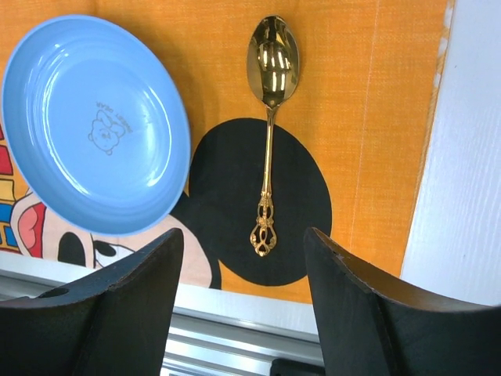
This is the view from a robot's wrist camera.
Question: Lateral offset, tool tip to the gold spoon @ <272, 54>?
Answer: Right 2.0 cm.

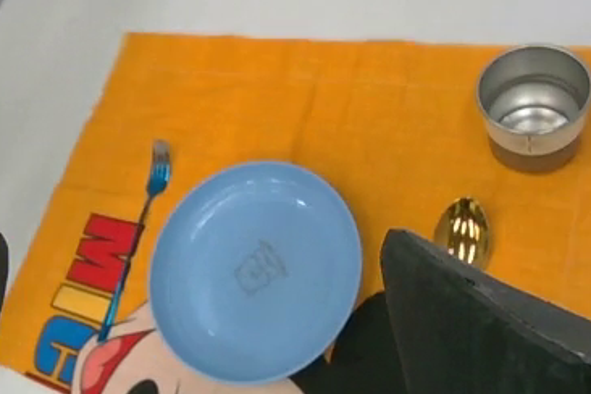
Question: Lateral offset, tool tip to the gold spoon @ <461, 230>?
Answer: Right 20.0 cm.

